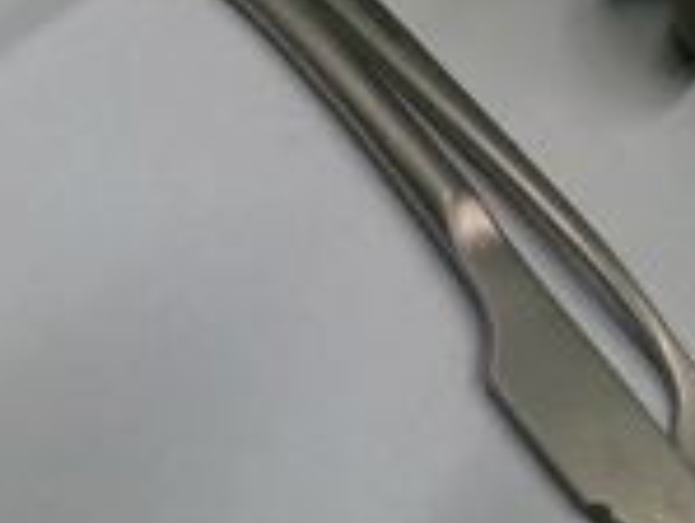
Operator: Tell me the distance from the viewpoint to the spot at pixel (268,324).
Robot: 17.0 centimetres
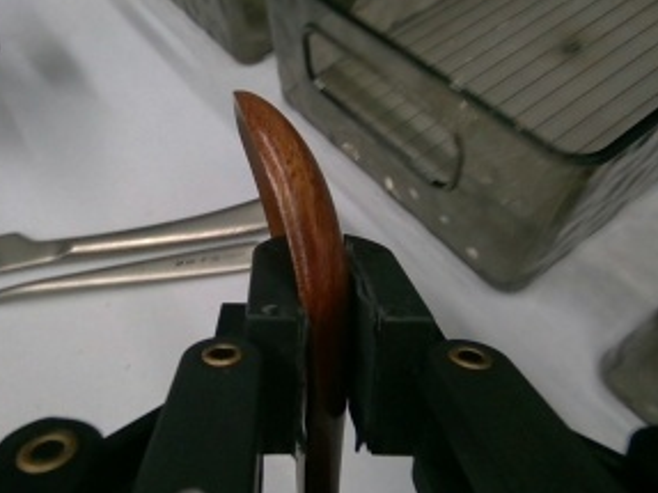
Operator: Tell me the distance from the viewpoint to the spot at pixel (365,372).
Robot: 7.9 centimetres
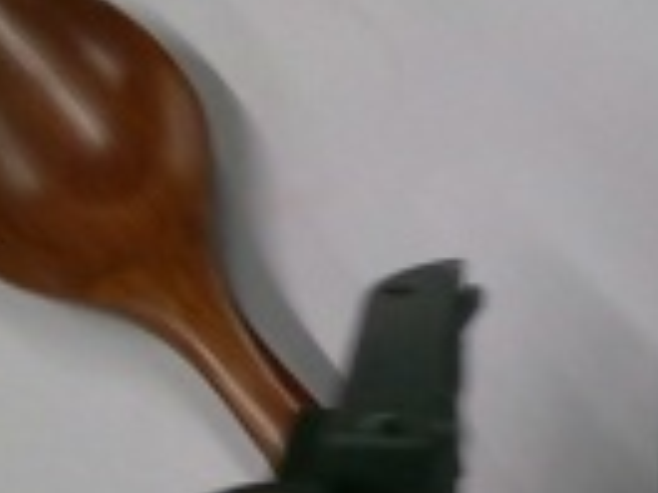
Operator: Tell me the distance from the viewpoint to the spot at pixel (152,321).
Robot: 14.8 centimetres
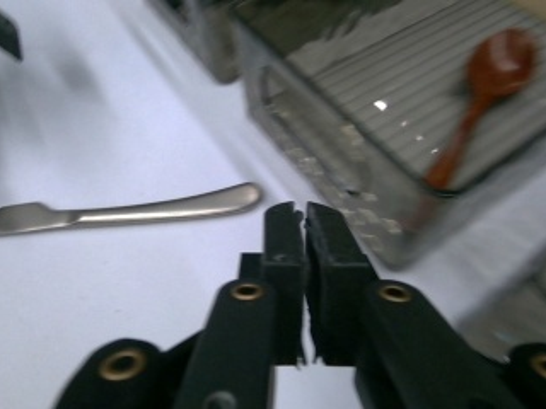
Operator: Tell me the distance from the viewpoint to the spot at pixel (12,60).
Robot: 30.4 centimetres
